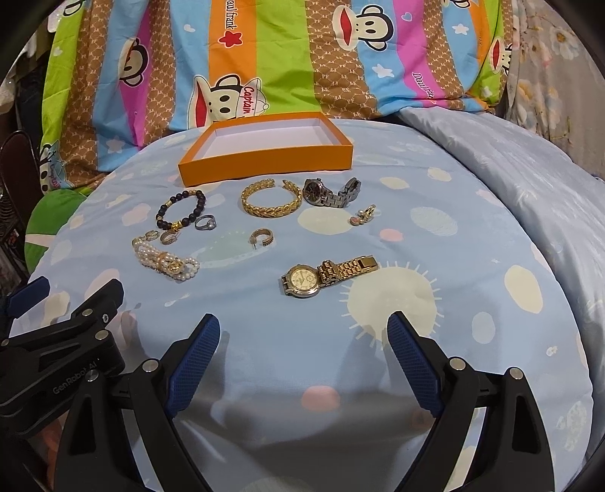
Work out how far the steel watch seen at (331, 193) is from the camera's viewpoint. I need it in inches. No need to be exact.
8 inches

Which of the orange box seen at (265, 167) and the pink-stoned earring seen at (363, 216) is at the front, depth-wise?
The pink-stoned earring

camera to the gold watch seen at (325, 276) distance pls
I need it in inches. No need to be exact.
6 inches

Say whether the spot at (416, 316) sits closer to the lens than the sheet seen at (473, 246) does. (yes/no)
Yes

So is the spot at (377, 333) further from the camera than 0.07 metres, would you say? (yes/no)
Yes

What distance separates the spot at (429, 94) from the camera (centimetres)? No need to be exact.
48 centimetres

